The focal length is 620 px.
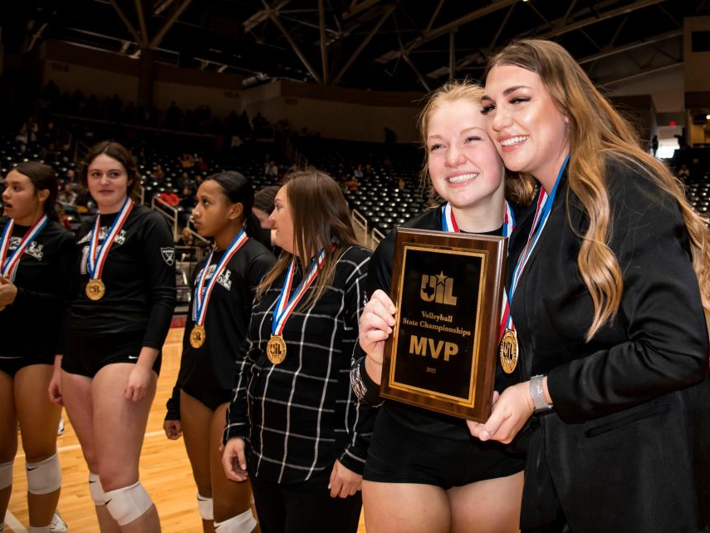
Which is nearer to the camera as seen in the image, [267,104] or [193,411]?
[193,411]

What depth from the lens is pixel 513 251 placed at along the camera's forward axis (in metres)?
1.33

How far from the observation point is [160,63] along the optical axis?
2025cm

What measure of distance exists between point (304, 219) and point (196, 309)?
80 centimetres

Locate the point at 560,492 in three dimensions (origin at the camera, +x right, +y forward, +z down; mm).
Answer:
(366, 1086, 402)

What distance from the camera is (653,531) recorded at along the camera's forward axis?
102 centimetres

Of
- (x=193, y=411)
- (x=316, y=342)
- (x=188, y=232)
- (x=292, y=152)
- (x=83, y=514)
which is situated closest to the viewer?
(x=316, y=342)

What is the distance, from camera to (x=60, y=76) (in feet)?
60.7

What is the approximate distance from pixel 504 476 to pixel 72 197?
1130 cm

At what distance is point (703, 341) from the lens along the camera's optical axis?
3.17ft

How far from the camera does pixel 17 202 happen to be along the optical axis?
2.83m

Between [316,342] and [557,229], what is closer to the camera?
[557,229]

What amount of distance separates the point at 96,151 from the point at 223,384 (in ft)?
3.58

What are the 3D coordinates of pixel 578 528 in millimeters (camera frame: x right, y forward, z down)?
(398, 1087, 465)

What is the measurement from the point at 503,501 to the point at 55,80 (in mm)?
20291

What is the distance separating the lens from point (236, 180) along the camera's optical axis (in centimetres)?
261

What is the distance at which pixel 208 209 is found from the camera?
2521 mm

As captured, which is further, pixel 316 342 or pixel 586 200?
pixel 316 342

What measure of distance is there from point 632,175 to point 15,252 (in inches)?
107

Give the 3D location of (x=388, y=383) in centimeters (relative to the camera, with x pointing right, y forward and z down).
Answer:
(7, 126, 24)

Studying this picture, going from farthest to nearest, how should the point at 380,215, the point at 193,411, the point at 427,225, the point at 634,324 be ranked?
the point at 380,215 → the point at 193,411 → the point at 427,225 → the point at 634,324

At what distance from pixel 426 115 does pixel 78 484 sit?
321 centimetres

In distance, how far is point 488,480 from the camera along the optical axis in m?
1.37
